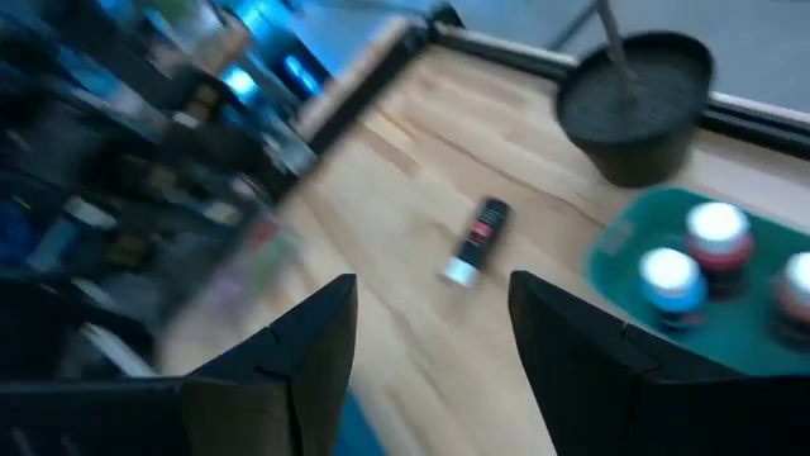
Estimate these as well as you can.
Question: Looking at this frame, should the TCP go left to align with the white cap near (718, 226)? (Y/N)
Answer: N.

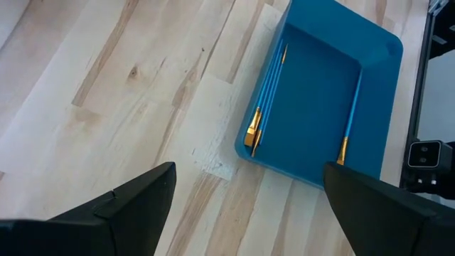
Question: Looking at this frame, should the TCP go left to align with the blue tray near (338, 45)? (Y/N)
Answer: N.

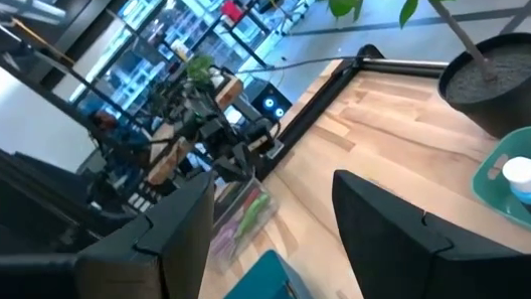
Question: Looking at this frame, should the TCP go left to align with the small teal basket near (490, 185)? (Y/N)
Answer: N.

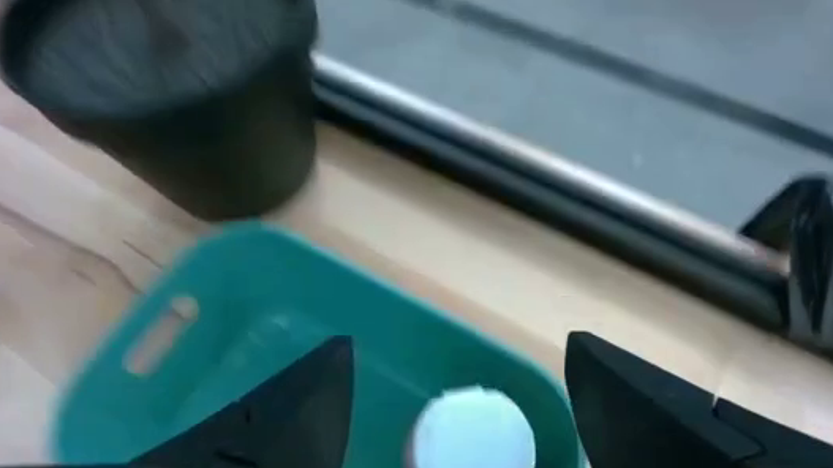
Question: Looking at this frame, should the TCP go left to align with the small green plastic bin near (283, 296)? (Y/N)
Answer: Y.

